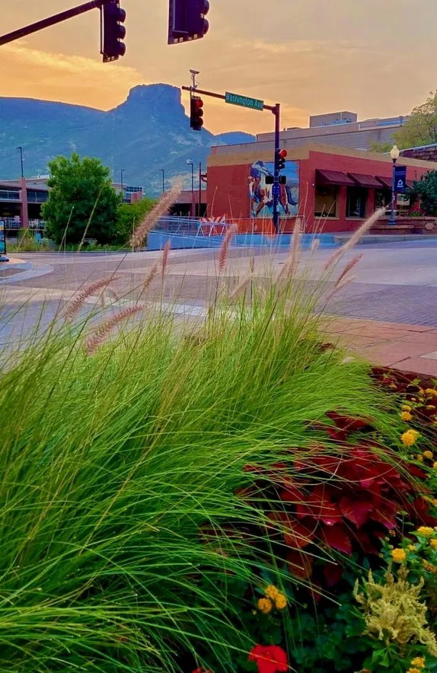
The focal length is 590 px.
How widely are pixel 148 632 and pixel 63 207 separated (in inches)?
1582

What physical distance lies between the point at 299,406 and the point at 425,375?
1675 mm

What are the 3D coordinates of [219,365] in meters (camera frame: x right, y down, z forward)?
(0.00, 0.12, 2.52)

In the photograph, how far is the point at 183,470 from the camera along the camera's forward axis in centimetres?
164

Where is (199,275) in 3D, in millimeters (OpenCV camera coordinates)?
(-445, -1406, 13570)

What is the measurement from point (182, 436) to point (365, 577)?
0.73m

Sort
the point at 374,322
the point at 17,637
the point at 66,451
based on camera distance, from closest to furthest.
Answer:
the point at 17,637, the point at 66,451, the point at 374,322

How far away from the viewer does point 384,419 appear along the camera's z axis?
2561mm

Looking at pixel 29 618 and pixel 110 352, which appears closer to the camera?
pixel 29 618

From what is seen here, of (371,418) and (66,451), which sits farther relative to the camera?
(371,418)

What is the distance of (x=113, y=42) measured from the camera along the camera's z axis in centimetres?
1345

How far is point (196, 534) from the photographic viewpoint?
5.35ft

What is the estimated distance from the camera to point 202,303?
28.8 feet

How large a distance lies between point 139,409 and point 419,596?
105cm

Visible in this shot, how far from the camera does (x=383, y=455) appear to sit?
2.28 meters

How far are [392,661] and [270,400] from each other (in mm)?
1090

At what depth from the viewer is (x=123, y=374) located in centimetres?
216

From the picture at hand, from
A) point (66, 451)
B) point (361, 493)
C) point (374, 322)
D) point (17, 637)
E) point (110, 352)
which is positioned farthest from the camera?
point (374, 322)

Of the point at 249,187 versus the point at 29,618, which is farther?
the point at 249,187

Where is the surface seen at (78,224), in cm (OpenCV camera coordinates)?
(-905, -723, 3831)

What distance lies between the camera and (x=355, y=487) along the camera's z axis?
2012 mm

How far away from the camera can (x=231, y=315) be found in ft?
11.0

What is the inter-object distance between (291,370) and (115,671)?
1736mm
